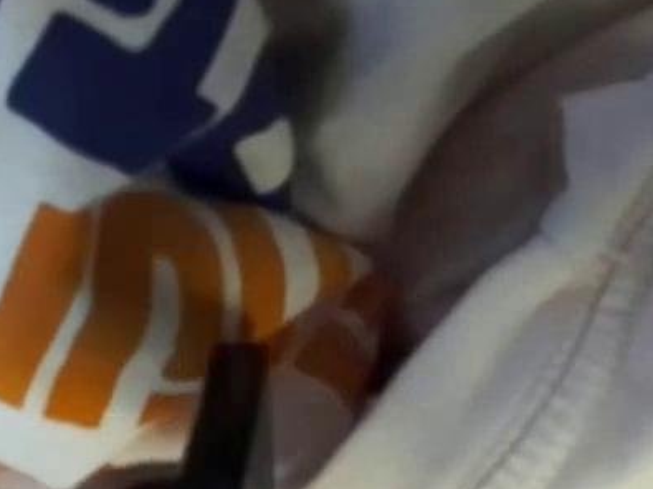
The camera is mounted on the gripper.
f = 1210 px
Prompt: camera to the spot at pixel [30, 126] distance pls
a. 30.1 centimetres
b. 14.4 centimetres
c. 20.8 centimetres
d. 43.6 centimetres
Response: b. 14.4 centimetres

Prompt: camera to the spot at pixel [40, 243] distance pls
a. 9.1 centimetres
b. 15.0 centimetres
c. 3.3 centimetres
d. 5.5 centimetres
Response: b. 15.0 centimetres

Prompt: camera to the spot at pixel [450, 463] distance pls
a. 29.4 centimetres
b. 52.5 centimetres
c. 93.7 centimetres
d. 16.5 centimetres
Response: d. 16.5 centimetres

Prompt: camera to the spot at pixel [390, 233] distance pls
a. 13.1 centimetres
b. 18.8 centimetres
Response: b. 18.8 centimetres

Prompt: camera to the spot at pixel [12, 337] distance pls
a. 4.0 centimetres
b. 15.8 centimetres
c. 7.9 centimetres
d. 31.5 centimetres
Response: b. 15.8 centimetres

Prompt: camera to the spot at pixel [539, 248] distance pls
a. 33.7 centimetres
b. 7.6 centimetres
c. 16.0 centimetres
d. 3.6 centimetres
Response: c. 16.0 centimetres

